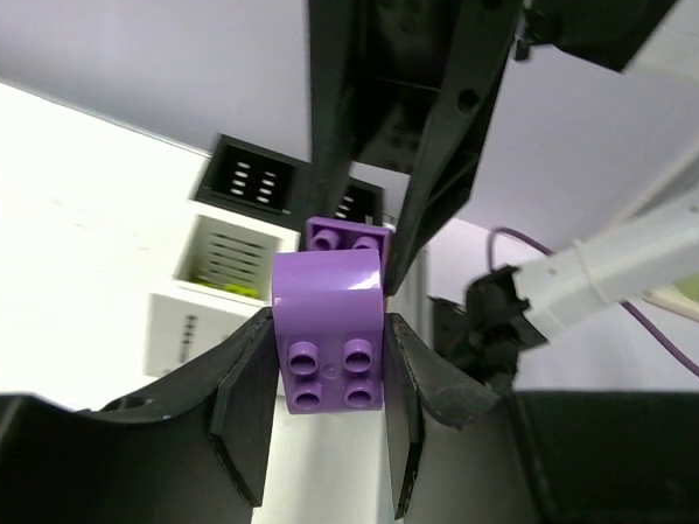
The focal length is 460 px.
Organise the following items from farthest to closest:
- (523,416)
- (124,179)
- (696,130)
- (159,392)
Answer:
1. (696,130)
2. (124,179)
3. (159,392)
4. (523,416)

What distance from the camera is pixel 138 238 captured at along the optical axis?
20.31 inches

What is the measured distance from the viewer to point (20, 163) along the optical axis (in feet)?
1.715

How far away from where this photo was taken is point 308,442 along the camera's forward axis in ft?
1.431

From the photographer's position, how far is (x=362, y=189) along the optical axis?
50.8 cm

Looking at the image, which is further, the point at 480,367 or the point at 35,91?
the point at 35,91

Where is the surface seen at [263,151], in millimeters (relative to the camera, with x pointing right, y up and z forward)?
(-91, 117, 485)

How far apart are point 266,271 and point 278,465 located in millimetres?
180

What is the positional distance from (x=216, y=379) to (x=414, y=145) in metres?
0.170

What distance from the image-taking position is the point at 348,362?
0.451 feet

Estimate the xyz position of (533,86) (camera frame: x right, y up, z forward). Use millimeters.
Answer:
(240, 228, 597)

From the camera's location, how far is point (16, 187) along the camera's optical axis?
501 mm

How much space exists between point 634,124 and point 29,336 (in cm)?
75.0

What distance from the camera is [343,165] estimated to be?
21.0cm

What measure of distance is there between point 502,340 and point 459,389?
15.68 inches

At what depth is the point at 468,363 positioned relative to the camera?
499 mm

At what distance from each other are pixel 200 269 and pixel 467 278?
0.392 metres

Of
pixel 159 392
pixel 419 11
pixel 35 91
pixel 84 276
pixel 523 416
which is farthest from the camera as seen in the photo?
pixel 35 91

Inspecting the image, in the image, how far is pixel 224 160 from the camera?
0.480 m

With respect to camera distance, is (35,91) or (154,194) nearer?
(154,194)

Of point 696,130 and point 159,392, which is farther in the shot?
point 696,130

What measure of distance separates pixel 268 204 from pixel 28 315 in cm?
26.0

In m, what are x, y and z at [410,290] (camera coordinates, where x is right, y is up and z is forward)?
(0.083, -0.038, 0.630)
